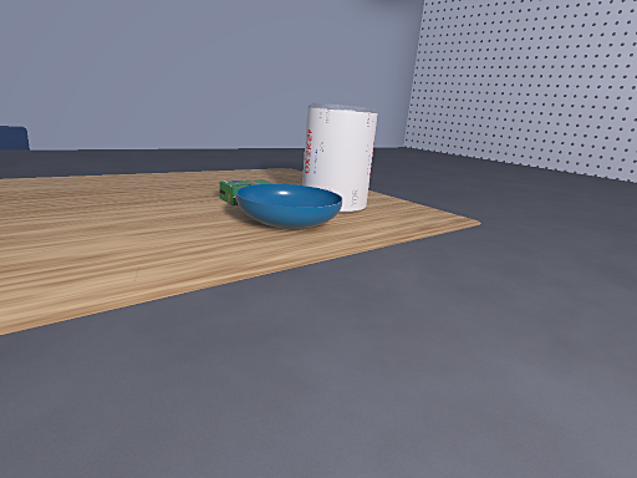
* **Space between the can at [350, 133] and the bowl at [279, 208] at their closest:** 0.3 inches
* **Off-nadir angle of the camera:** 72 deg
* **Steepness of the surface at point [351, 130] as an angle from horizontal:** 90 deg
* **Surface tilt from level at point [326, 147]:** 90 deg
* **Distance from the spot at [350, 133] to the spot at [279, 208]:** 4.9 inches
